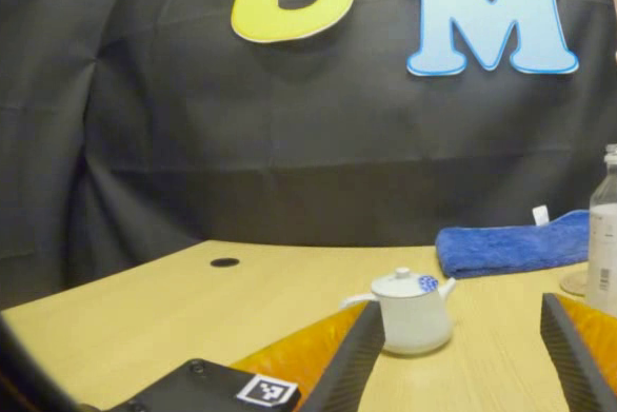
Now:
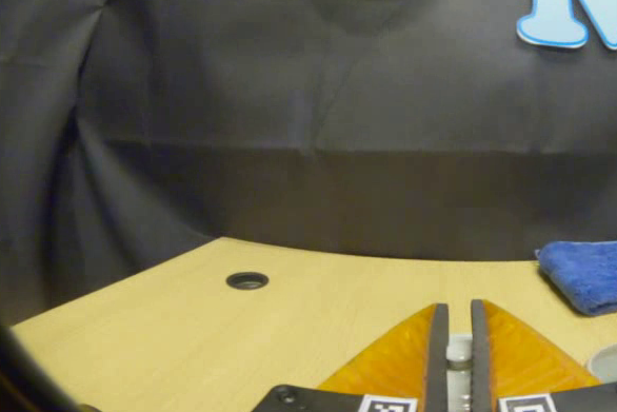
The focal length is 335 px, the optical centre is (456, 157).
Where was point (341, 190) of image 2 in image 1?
[289, 197]
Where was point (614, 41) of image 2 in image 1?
[490, 63]
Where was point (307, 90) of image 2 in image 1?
[260, 126]
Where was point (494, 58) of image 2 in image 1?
[392, 89]
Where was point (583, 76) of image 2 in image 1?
[466, 95]
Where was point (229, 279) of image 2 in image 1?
[212, 263]
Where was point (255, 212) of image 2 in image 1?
[231, 219]
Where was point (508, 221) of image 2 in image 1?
[413, 214]
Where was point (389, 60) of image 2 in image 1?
[314, 100]
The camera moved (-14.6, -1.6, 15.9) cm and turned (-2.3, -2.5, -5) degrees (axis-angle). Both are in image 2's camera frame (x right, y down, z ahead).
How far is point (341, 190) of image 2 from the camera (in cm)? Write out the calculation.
Match in image 1: (289, 197)
Lens distortion: too large to triangulate
Depth by eye ≈ 47.9 cm
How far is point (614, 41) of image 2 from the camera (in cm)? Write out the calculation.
Match in image 1: (490, 63)
Lens distortion: too large to triangulate
Depth by eye ≈ 50.1 cm
